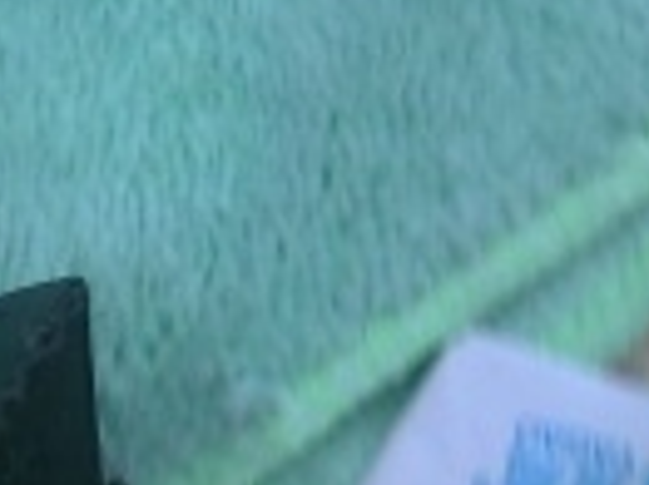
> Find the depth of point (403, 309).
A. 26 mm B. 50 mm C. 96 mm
C
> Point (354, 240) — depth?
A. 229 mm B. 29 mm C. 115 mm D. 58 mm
C
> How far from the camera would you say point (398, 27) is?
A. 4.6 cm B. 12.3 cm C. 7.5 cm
B
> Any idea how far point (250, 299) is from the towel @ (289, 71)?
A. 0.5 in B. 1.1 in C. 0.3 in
B
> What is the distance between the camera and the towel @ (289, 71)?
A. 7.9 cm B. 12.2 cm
B
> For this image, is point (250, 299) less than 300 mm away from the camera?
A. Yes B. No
A
